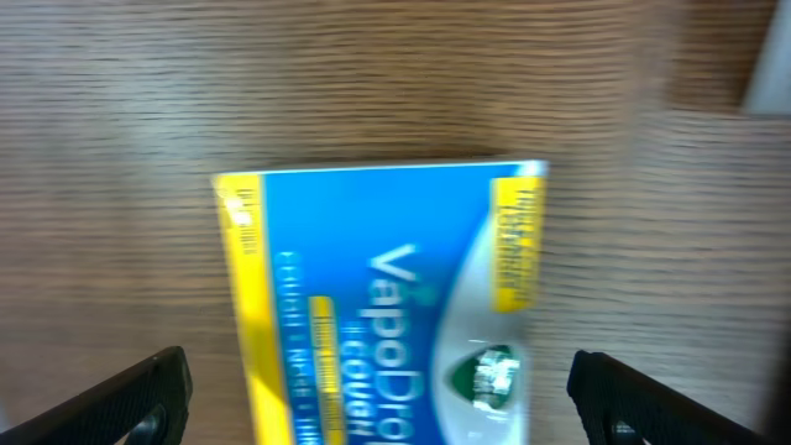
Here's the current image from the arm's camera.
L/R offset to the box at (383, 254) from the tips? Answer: left 0.2 centimeters
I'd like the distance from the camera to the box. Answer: 9.9 centimeters
